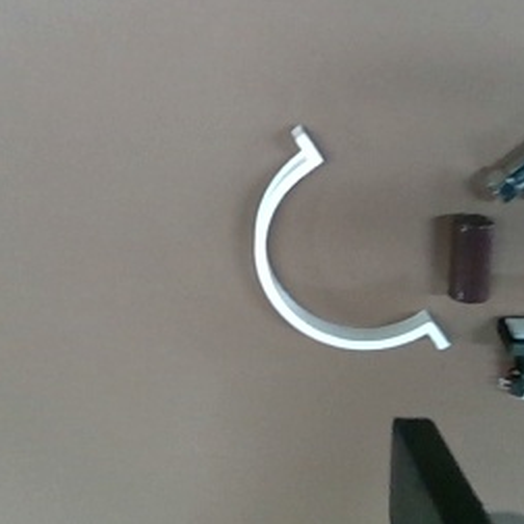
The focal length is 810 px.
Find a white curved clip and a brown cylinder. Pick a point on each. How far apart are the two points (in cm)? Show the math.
White curved clip: pixel (356, 337), depth ≈ 60.8 cm
Brown cylinder: pixel (473, 231), depth ≈ 57.9 cm
Gap in the image plane ≈ 11.4 cm
Depth gap = 60.8 - 57.9 = 2.9 cm
Straight-line distance = √(gap in the image plane² + depth gap²) = √(11.4² + 2.9²) = 11.8 cm
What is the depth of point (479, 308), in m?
0.617
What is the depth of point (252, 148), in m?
0.597
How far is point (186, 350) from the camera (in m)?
0.638
